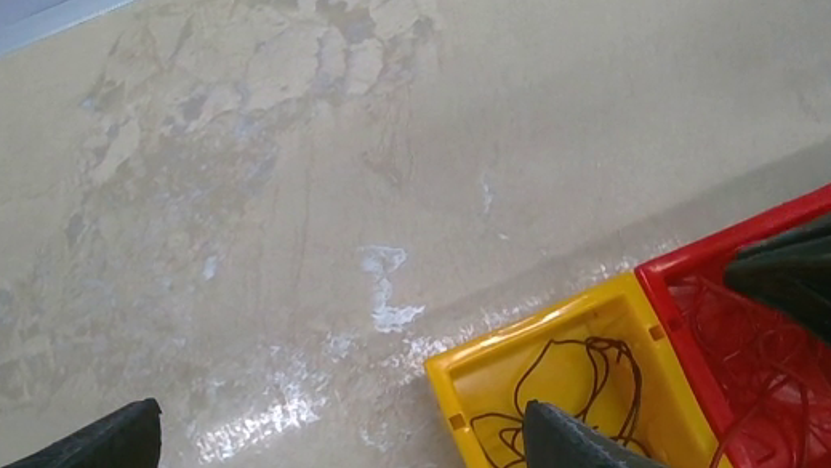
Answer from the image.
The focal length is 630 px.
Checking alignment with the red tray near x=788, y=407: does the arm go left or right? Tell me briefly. To grasp the red tray near x=788, y=407, the jaws have to slide right.
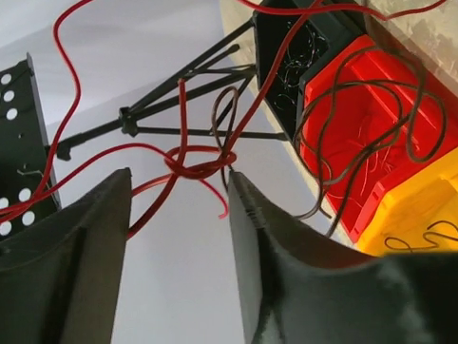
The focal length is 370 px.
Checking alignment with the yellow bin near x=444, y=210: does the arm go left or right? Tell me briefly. To grasp the yellow bin near x=444, y=210, the jaws have to slide right.
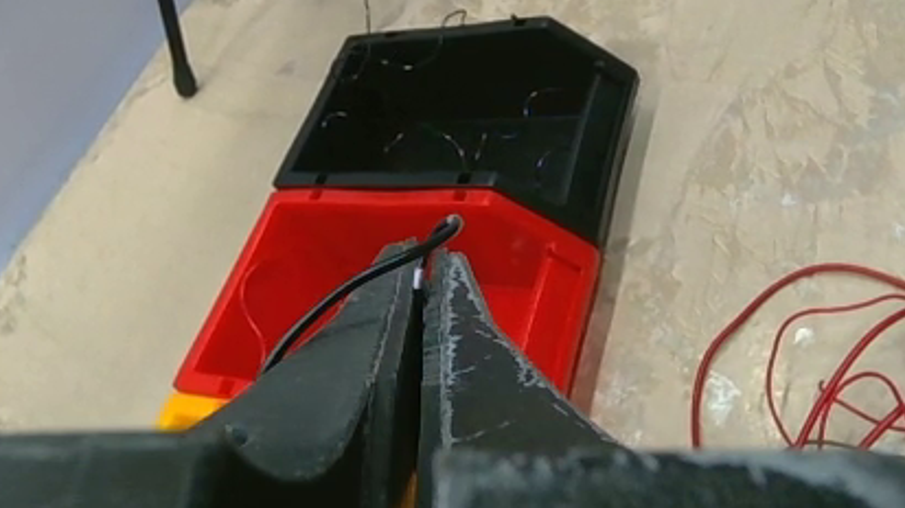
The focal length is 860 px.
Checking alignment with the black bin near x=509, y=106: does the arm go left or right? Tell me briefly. To grasp the black bin near x=509, y=106, the jaws have to slide right.
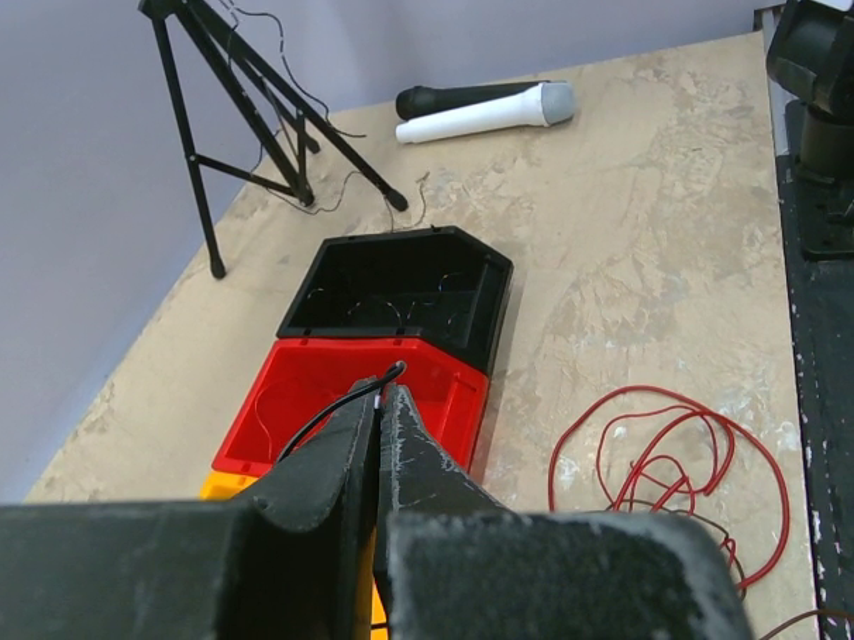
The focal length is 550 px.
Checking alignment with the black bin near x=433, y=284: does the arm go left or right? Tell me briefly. To grasp the black bin near x=433, y=284, the jaws have to slide right.
